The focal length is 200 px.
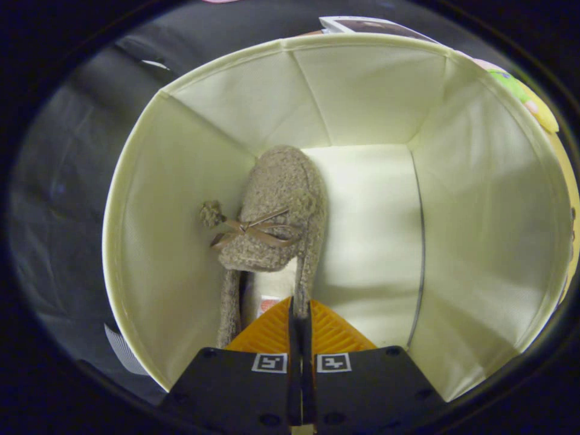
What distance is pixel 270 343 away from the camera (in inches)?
3.22

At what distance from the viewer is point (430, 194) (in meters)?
0.137

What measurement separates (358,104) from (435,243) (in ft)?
0.462

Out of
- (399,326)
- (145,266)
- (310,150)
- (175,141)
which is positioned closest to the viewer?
(145,266)

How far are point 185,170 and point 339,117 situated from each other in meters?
0.130

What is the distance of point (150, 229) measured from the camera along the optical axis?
10.3 centimetres

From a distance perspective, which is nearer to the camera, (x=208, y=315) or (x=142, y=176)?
(x=142, y=176)

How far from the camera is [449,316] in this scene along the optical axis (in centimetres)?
8.7

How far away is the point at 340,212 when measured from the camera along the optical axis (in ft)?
0.590

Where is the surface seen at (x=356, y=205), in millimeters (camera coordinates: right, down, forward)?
(62, -14, 176)

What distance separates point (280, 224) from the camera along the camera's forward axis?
0.454 feet

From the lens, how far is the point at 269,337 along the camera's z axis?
0.289ft

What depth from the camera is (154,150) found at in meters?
0.104

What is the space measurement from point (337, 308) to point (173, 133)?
0.219 metres

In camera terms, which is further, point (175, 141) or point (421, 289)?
point (421, 289)

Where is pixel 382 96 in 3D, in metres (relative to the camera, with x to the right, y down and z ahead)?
(0.064, -0.102, 0.106)

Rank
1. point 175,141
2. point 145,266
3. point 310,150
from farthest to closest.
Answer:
1. point 310,150
2. point 175,141
3. point 145,266

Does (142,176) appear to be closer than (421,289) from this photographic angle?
Yes

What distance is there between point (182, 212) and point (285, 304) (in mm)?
105

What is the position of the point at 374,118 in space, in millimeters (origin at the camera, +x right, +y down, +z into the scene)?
(69, -96, 136)

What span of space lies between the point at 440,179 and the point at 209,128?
0.197 m

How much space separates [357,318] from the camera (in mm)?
156

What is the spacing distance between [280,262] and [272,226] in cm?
2.9
